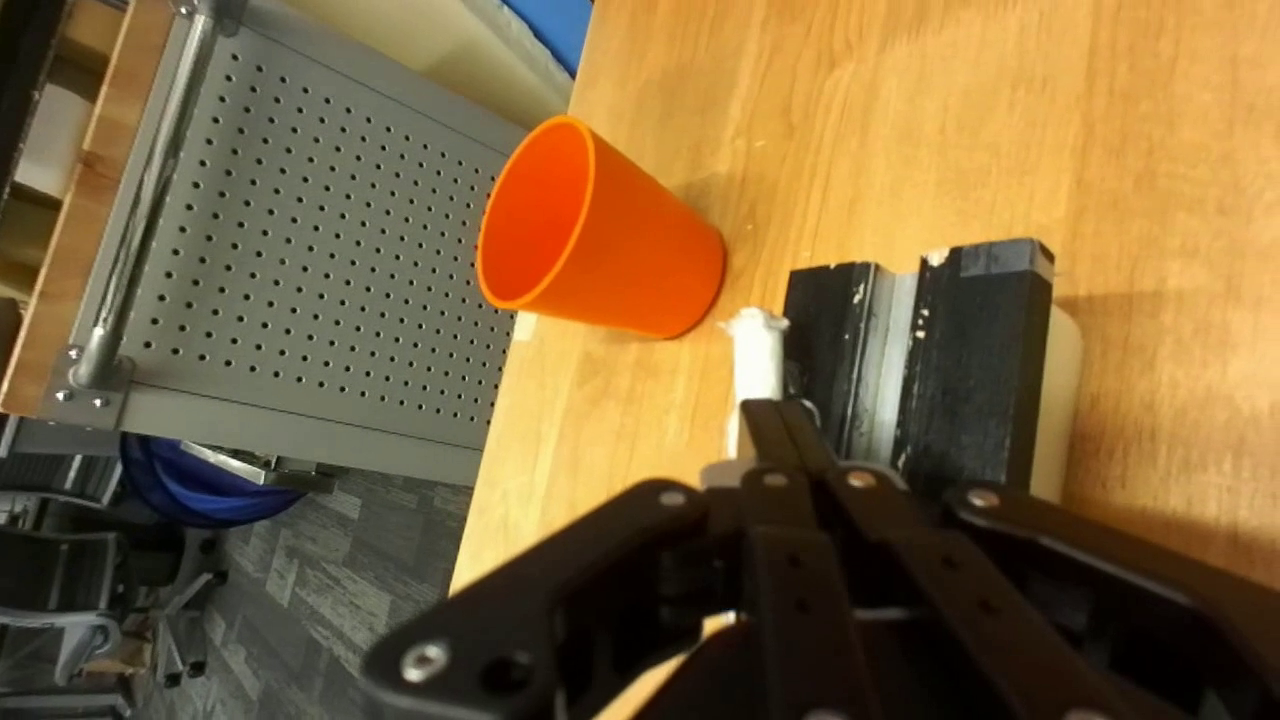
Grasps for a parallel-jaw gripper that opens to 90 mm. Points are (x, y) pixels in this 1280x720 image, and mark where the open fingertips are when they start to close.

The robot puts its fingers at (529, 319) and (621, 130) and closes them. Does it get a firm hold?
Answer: Yes

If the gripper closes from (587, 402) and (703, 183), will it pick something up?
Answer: No

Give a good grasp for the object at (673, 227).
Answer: [[544, 337], [631, 134]]

